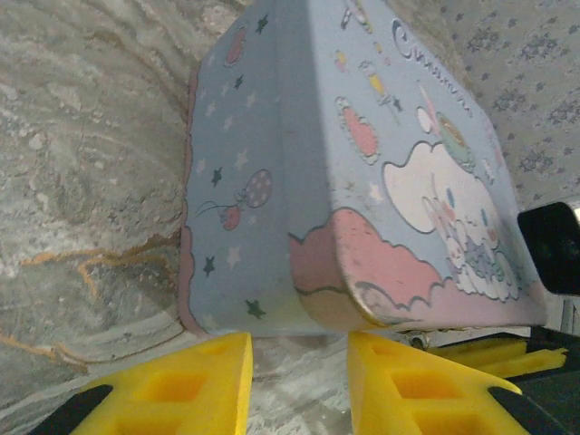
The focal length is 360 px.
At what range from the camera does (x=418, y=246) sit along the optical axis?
0.10 metres

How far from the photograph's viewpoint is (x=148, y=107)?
140 mm

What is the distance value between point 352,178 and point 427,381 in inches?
1.85

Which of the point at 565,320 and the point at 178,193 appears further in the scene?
the point at 565,320

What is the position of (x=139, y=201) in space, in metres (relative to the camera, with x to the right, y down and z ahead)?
(-0.055, -0.006, 0.126)

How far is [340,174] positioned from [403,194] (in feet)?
0.10

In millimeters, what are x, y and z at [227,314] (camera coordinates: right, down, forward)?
(-19, 28, 103)

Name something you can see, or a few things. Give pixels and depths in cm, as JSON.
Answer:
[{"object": "yellow strip", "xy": [489, 352], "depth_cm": 15.1}, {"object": "black block", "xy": [549, 246], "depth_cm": 15.9}]

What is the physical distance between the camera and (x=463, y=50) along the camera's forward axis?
63.7 cm

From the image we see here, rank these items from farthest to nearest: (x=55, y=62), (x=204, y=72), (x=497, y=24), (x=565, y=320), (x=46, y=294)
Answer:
(x=497, y=24)
(x=565, y=320)
(x=204, y=72)
(x=55, y=62)
(x=46, y=294)

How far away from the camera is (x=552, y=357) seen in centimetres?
12.9

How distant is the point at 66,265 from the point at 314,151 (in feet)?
0.27

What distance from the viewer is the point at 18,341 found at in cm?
9.2

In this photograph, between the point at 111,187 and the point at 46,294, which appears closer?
the point at 46,294

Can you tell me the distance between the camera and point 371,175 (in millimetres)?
94

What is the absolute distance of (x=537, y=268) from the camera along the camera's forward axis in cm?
16.8

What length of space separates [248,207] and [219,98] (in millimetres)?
52

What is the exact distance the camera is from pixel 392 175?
0.10 m
